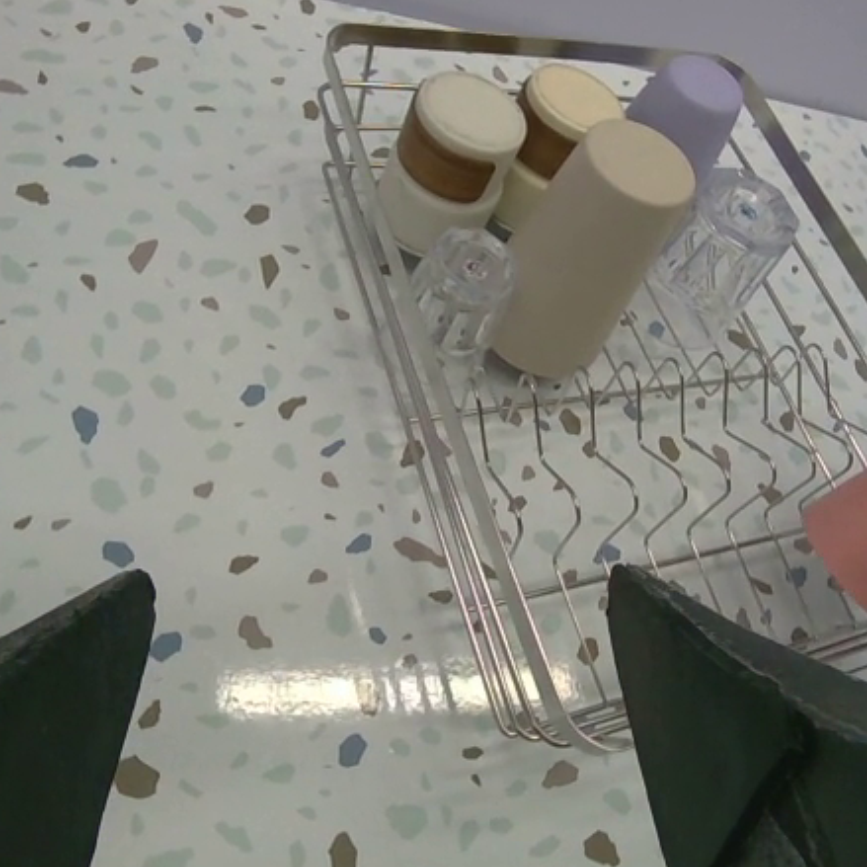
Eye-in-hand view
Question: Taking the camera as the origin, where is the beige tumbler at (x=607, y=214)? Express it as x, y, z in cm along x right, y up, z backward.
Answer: (8.8, 11.5, -37.1)

